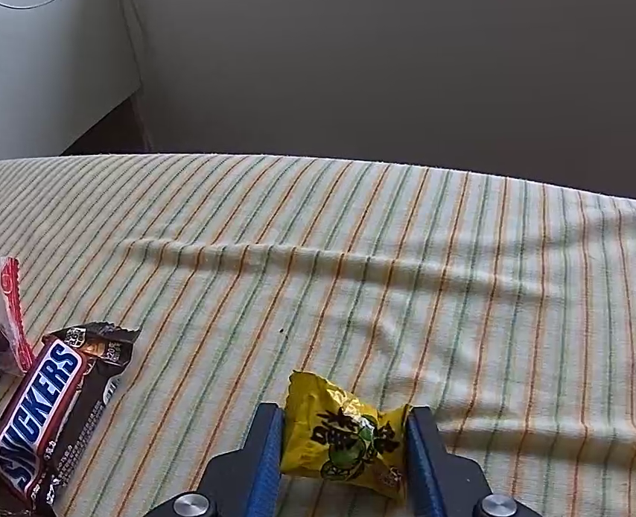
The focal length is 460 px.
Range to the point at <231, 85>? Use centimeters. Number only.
66.7
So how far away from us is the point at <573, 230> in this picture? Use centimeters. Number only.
17.4
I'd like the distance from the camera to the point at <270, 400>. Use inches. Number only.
5.3
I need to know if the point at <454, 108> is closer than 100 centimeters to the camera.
Yep.
